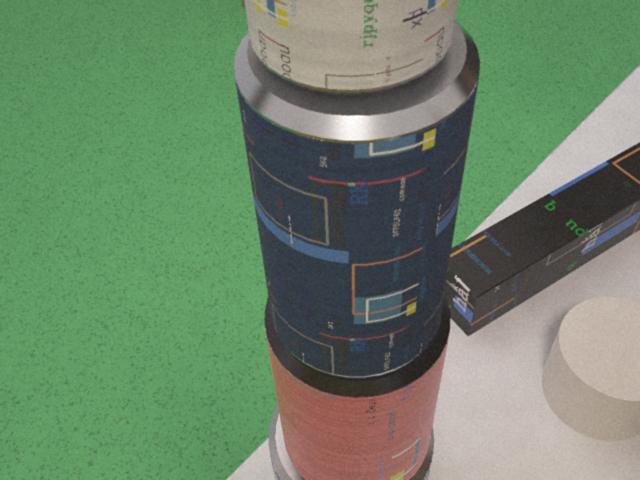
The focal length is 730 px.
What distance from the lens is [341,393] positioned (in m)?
0.27

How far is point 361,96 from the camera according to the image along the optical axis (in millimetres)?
179

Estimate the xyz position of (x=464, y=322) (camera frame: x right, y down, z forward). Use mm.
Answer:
(87, 50, 440)

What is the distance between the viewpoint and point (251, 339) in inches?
51.24

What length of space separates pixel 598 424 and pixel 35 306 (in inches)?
46.94

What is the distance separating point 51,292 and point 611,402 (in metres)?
1.21

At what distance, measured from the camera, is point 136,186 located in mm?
1561

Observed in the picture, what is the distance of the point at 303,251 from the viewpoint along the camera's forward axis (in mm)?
214

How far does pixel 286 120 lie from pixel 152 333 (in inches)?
46.96

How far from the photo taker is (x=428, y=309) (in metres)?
0.25

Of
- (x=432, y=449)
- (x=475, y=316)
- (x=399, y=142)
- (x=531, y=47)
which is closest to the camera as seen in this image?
(x=399, y=142)

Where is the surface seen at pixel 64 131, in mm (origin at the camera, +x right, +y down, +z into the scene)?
(-592, -251, 1686)

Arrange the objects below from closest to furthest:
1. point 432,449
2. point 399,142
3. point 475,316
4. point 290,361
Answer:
point 399,142, point 290,361, point 432,449, point 475,316

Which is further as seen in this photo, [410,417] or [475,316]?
[475,316]

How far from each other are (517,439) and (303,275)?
0.767 feet

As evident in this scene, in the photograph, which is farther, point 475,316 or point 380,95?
point 475,316

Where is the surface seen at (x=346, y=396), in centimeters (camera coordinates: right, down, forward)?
(1.0, 5.7, 26.7)

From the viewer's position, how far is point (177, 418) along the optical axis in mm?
1207

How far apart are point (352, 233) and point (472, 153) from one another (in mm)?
1439

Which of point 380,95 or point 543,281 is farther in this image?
point 543,281

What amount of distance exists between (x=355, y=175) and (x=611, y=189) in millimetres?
332

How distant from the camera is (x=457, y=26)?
0.20 meters

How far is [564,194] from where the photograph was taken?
46.3 centimetres
